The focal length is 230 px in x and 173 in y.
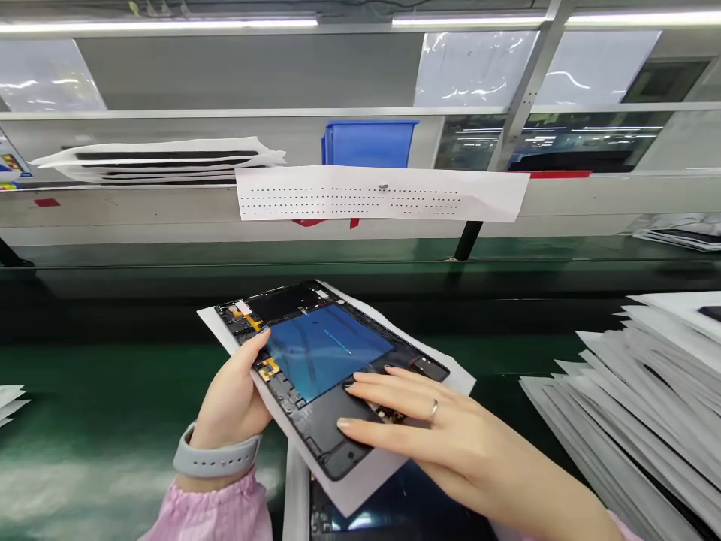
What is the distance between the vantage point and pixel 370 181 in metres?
0.238

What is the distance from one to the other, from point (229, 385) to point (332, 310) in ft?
0.523

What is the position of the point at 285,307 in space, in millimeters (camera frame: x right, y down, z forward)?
(-100, 66, 297)

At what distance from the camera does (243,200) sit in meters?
0.214

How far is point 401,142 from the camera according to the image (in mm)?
557

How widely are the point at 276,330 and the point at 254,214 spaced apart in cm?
17.3

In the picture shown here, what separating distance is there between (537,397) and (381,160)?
0.696 meters

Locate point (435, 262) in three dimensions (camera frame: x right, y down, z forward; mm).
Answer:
(344, -48, 1171)

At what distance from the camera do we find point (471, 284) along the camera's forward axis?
3.895 ft

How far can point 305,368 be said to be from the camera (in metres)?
0.222

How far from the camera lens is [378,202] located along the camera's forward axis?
251mm

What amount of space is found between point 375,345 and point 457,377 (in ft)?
0.301

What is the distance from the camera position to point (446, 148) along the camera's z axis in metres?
3.154

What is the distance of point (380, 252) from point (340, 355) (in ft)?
3.248

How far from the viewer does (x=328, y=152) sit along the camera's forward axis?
1.795 feet

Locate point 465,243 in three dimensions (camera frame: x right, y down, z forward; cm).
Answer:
(43.6, -15.4, 107.7)

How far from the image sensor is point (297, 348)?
0.241 m

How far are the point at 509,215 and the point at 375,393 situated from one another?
268 millimetres
